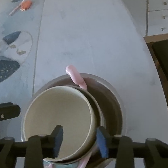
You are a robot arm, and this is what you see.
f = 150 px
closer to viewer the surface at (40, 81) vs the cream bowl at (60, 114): the cream bowl at (60, 114)
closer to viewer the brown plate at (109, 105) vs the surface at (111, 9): the brown plate at (109, 105)
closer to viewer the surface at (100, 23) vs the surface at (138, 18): the surface at (100, 23)
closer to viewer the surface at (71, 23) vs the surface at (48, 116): the surface at (48, 116)
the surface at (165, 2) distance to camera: 94cm
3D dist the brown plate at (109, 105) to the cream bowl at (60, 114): 9cm
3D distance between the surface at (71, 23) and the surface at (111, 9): 14cm
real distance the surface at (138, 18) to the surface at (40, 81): 102cm
